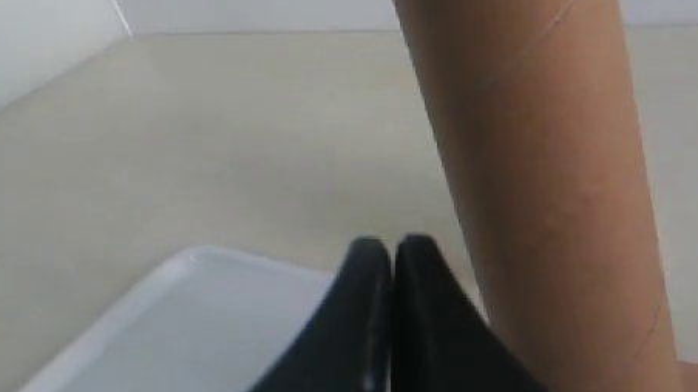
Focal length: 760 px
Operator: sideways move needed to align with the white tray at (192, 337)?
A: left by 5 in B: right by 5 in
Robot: A
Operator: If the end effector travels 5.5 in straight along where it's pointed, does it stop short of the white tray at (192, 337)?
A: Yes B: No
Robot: A
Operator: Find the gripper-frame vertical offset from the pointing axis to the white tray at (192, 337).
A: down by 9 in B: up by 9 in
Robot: A
